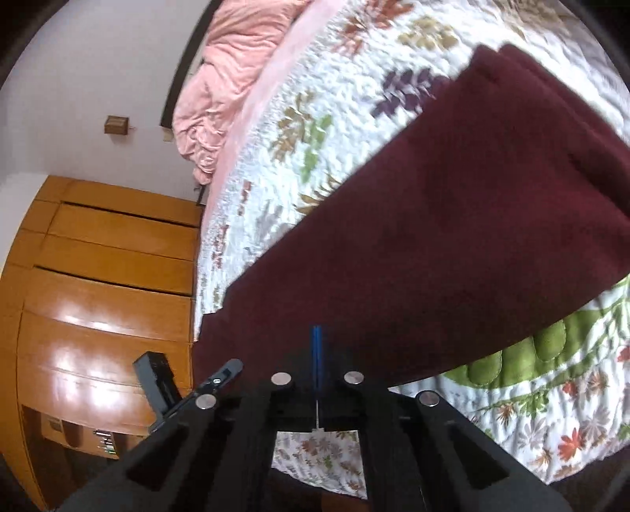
When you look at this picture and think about how far things are from the camera, which would you say is nearer, the surface at <490, 254> or the surface at <360, 203>? Answer: The surface at <490, 254>
What's the camera depth reading for the surface at <143, 207>? Answer: 2.006 meters
Estimate depth: the surface at <359, 193>. Answer: 0.164 meters
I'd like the distance from the camera to the surface at <236, 158>. Answer: 0.725 meters
What's the length of the vector from the surface at <143, 207> to the surface at <490, 254>? Answer: 2.758 meters
